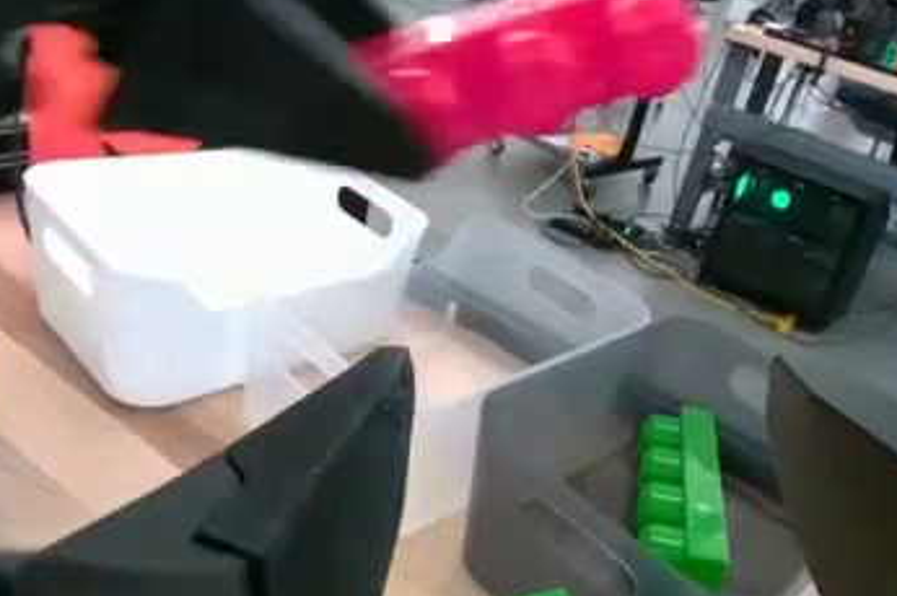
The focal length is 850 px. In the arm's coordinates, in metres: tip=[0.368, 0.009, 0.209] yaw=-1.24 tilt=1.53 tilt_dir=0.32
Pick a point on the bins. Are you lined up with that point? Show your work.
Bins: at (589, 524)
Going straight down, the gripper lands: below the picture
Gap right in the picture ~ 0.051 m
Gap up in the picture ~ 0.157 m
Picture right, in the arm's axes = (cos(yaw), sin(yaw)) = (cos(-1.24), sin(-1.24)) = (0.325, -0.946)
Picture up, in the arm's axes = (-sin(yaw), cos(yaw)) = (0.946, 0.325)
Move = gap right * picture right + gap up * picture up = 0.051 * (0.325, -0.946) + 0.157 * (0.946, 0.325) = (0.165, 0.003) m
New position = tip + move = (0.368, 0.009) + (0.165, 0.003) = (0.533, 0.012) m
Distance to move = sqrt(0.165**2 + 0.003**2) = 0.165 m
Lined up (within 0.02 m)? 0.165 >= 0.02, so no
